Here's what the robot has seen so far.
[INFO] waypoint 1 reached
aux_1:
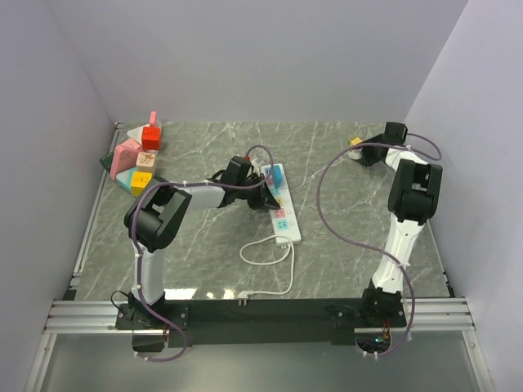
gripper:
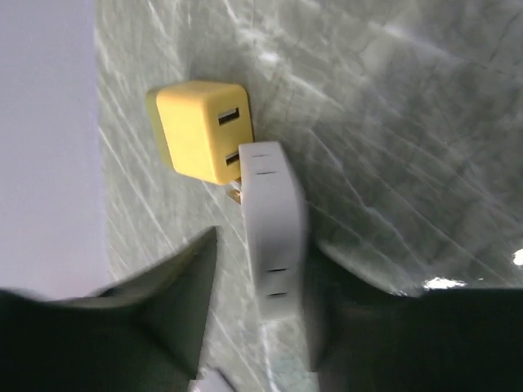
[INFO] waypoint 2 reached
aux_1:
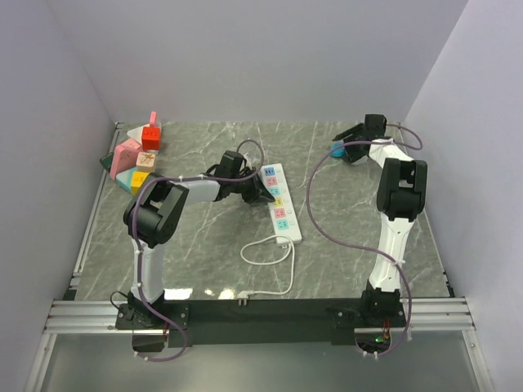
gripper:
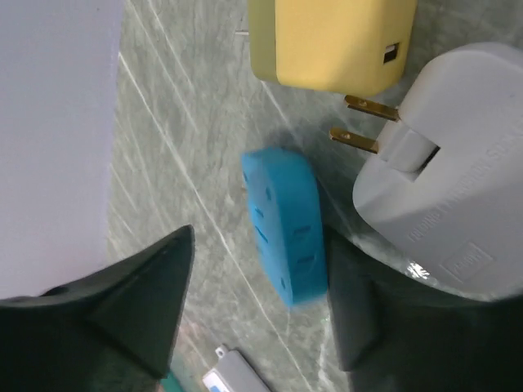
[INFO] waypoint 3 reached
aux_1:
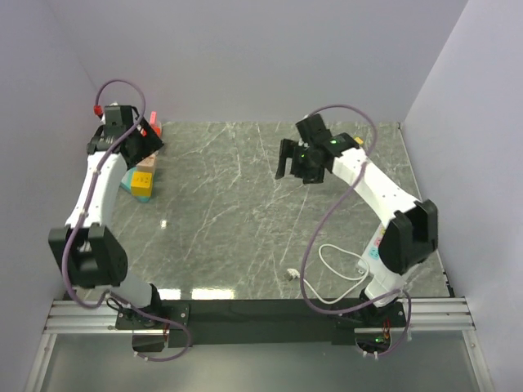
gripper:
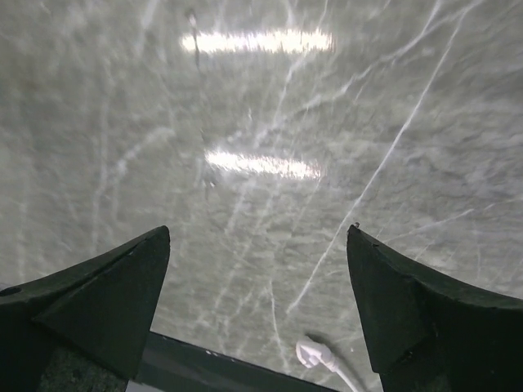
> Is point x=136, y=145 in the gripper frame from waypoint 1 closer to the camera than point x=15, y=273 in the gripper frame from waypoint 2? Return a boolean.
true
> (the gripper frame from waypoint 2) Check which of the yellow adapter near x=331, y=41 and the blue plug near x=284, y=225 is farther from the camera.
the blue plug
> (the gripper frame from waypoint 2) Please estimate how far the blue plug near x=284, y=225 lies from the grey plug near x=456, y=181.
60 millimeters
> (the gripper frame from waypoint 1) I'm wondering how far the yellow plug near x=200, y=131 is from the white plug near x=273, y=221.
49 millimeters
